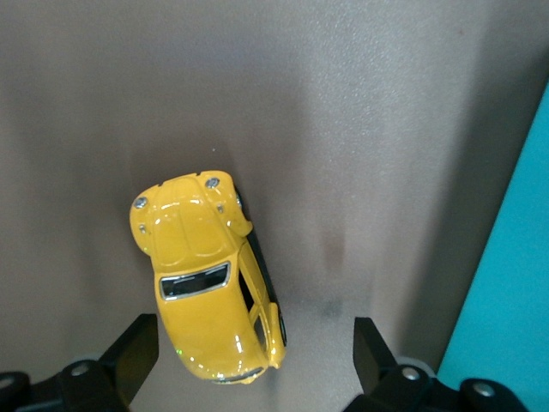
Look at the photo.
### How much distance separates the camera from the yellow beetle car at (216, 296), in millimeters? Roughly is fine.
From the lens, the yellow beetle car at (216, 296) is about 133 mm away.

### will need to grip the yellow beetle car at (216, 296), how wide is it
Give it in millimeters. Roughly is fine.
Side to side, the width of the yellow beetle car at (216, 296) is about 54 mm.

